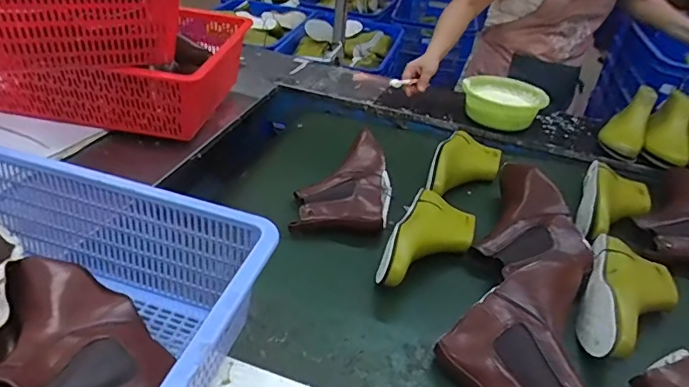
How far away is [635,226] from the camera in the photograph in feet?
2.876

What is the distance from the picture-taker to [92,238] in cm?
63.2

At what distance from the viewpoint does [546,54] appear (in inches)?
53.19

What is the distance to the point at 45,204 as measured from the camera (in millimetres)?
631

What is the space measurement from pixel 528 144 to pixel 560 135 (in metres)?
0.092

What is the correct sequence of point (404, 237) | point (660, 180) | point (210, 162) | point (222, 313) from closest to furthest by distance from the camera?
point (222, 313)
point (404, 237)
point (660, 180)
point (210, 162)

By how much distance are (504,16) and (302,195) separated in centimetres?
85.2

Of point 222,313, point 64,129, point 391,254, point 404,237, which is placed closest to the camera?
point 222,313

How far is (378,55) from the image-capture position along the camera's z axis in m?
2.051

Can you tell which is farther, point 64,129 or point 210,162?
point 210,162

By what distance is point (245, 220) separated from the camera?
0.548 meters

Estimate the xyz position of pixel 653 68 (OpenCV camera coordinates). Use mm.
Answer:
(840, -341, 1376)

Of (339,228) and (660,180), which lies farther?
(660,180)

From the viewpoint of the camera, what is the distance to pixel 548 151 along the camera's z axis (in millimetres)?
1125

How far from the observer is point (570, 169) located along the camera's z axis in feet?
3.640

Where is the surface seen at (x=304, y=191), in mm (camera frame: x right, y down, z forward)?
(-71, -4, 910)

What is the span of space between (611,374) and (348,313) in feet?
1.138

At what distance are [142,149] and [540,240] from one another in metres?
0.729

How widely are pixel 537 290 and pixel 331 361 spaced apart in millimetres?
284

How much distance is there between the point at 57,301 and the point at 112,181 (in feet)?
0.467

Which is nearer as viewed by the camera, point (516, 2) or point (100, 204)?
point (100, 204)

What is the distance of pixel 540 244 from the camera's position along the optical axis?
2.512 feet

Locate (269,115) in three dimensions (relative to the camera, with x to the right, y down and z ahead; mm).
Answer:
(-180, -189, 1222)
